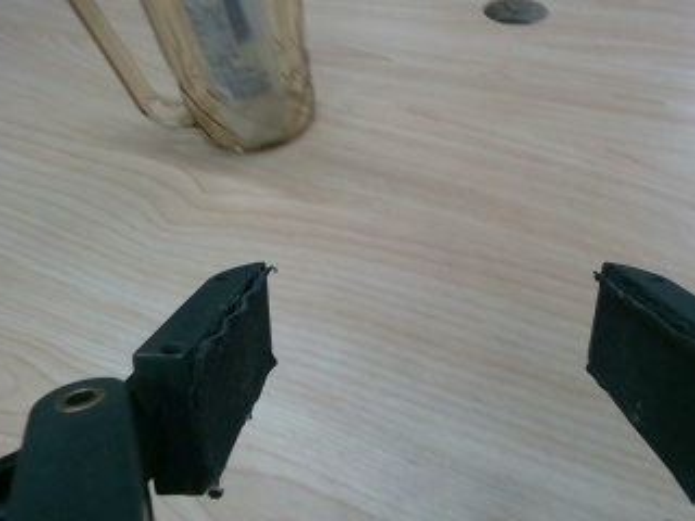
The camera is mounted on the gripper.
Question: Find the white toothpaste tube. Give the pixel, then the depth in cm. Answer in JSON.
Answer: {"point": null, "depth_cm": null}

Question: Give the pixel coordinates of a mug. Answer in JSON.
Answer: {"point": [239, 70]}

